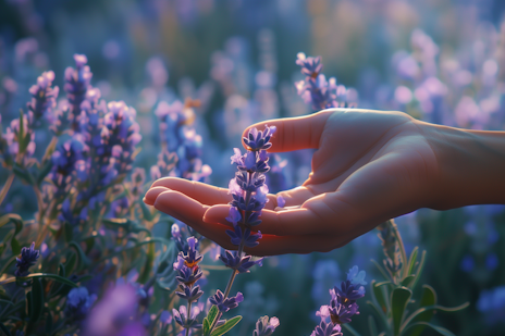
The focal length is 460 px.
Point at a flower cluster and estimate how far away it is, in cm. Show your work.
Position in the image: (247, 197)
Edges: (237, 272), (257, 129)
Span in the image = sqrt((257 - 237)**2 + (272 - 129)**2) = 144 px
Actual span ~ 8.3 cm
Distance = focal length * actual span / span in the image = 460 * 8.3 / 144 = 26.5 cm
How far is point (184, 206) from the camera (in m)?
0.298
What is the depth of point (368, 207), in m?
0.322
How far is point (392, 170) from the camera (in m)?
0.339
